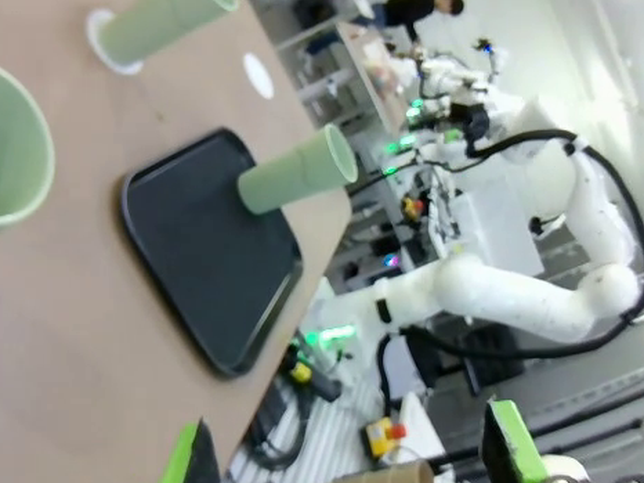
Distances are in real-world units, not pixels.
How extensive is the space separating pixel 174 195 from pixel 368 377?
904 millimetres

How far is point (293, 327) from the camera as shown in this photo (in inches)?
28.73

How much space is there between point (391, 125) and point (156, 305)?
6.885 feet

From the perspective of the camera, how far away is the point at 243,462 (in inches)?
28.92

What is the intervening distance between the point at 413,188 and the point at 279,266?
6.671 ft

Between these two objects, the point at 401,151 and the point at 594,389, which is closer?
the point at 401,151

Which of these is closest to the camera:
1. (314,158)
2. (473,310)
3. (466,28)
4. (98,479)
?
(98,479)

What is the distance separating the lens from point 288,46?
12.342ft

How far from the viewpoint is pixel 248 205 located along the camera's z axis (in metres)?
0.736

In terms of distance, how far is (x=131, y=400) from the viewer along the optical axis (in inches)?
16.39

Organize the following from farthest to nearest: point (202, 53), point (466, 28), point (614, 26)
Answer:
point (466, 28)
point (614, 26)
point (202, 53)

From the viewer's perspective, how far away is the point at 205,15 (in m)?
0.514

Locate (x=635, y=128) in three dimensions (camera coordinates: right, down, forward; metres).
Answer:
(2.521, -0.908, 3.472)

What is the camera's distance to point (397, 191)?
253.0 cm

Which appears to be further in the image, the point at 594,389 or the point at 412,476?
the point at 594,389

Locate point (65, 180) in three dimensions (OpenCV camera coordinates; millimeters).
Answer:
(-239, -57, 431)

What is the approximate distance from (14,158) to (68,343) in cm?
19.8

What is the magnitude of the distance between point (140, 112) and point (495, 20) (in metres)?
4.542

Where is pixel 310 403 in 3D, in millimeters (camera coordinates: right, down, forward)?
(-23, 325, 987)

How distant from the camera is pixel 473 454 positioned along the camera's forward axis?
29.70 inches

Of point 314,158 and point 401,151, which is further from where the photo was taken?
point 401,151

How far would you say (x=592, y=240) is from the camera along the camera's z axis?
1008mm

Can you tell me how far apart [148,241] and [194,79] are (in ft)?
1.050
